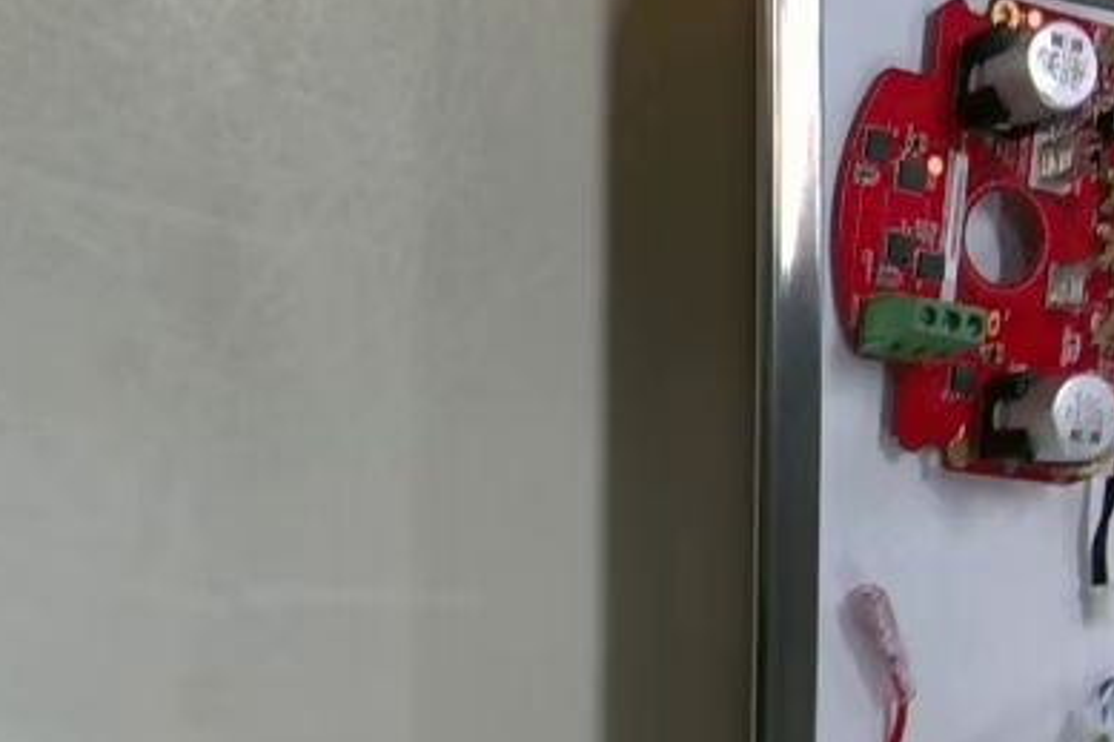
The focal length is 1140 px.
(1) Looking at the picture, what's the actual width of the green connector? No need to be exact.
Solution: Width-wise, the green connector comes in at 1 cm.
